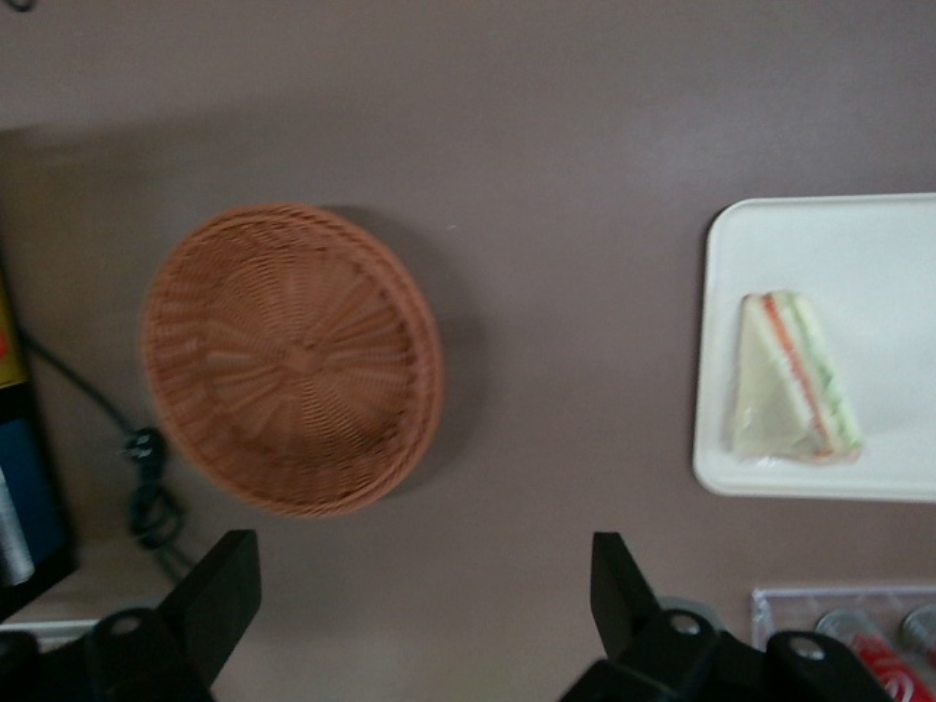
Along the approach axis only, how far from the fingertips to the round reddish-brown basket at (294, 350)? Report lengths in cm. 39.4
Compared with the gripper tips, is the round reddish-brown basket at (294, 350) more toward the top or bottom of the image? top
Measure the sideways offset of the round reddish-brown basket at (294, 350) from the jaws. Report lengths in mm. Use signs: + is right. -158
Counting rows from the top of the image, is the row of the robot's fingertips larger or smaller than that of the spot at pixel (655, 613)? smaller
